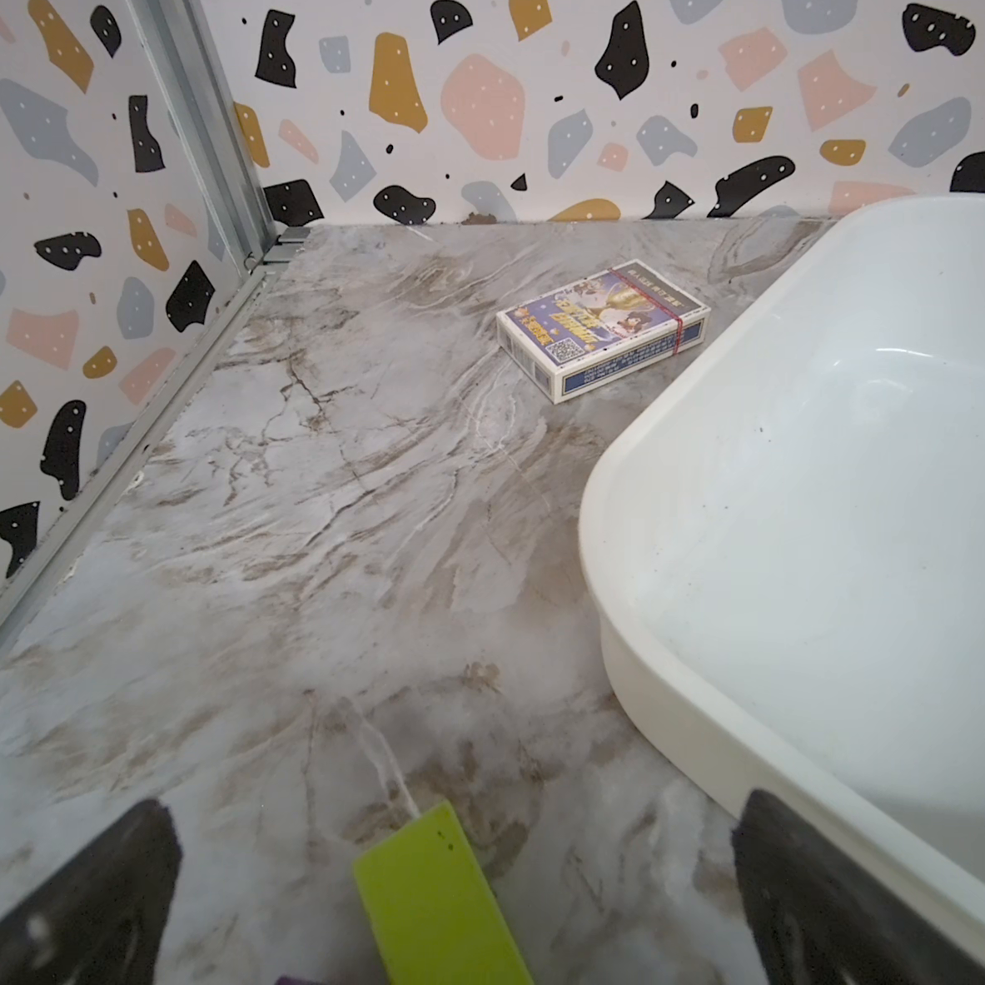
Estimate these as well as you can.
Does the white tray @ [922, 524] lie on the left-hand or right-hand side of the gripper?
Right.
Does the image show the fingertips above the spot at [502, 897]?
Yes.
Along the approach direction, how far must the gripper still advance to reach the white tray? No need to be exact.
0.11 m.
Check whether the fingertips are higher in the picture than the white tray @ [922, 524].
No.
